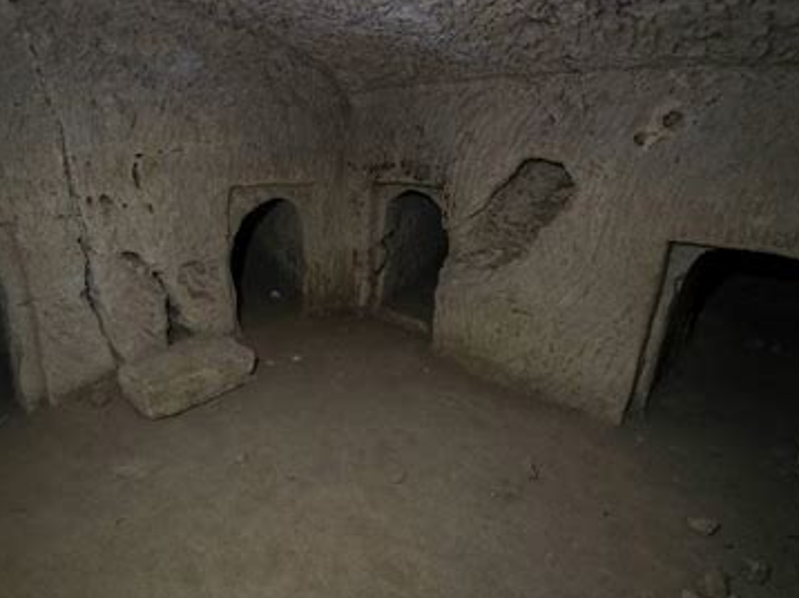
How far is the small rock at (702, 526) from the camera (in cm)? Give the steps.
Endpoints: (687, 521), (719, 529)
Real size ≈ 23.2 cm
Size in pixels = √((719 − 687)² + (529 − 521)²) = 33 px
Focal length ≈ 500 px
Depth = focal length × real size ÷ size in pixels = 500 × 23.2 ÷ 33 = 351.5 cm
